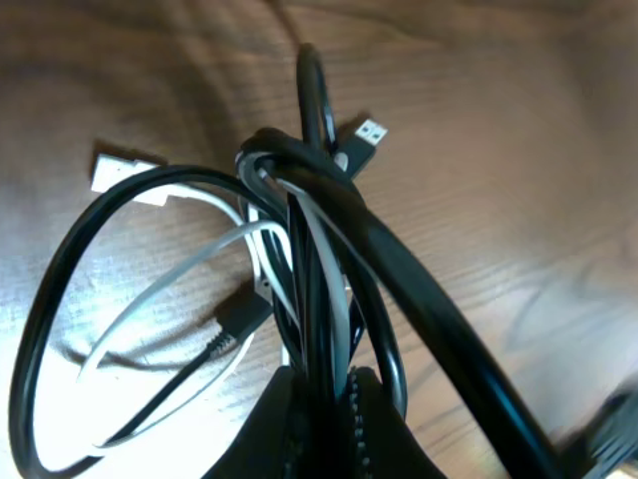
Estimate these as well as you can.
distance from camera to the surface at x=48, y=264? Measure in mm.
153 mm.
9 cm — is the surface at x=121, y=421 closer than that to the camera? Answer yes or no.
No.
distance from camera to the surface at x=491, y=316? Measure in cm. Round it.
31 cm.
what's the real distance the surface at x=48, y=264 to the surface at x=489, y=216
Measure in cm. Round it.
25 cm.
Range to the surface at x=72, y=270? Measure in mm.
152 mm.
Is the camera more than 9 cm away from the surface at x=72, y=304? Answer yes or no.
Yes.
